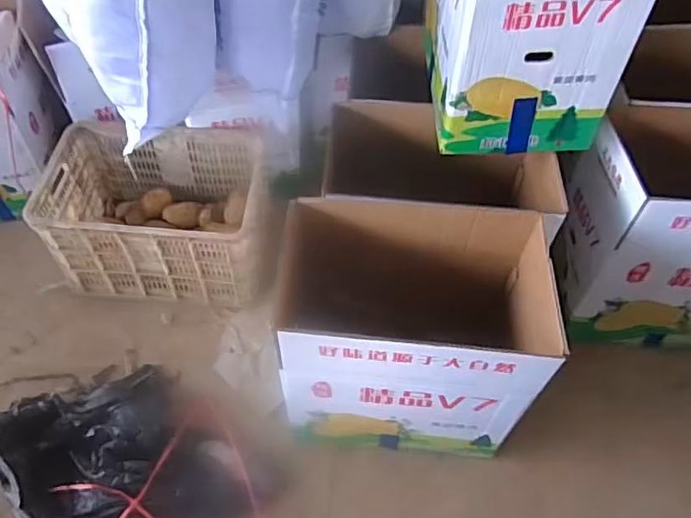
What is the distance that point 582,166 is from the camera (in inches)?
50.56

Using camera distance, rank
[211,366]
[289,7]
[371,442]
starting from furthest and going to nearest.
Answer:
[211,366]
[371,442]
[289,7]

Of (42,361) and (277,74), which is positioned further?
(42,361)

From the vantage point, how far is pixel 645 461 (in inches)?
51.61

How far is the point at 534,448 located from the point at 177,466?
807mm

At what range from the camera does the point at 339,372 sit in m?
0.986

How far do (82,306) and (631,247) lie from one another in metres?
1.278

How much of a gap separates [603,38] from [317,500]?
3.241ft

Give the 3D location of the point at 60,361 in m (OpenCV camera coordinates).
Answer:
(-0.694, 0.249, 1.347)

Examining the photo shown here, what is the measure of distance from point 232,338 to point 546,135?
2.759ft

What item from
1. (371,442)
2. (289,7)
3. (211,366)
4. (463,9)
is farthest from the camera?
(211,366)

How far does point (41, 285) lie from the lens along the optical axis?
1.471 m

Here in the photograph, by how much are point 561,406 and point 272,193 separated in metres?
0.920

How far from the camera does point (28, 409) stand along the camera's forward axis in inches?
47.98

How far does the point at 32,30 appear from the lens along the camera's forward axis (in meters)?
1.402

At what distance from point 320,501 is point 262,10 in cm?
98.1

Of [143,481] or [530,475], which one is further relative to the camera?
[530,475]

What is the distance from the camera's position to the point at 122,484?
3.725 ft

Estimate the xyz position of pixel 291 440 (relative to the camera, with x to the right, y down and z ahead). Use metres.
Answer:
(-0.118, 0.393, 1.225)

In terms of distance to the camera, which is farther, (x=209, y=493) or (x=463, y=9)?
(x=209, y=493)

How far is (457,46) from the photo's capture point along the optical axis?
0.963m

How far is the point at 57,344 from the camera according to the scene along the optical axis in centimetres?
137.8

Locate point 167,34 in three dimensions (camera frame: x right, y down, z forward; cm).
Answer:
(-31.8, -39.9, 99.6)
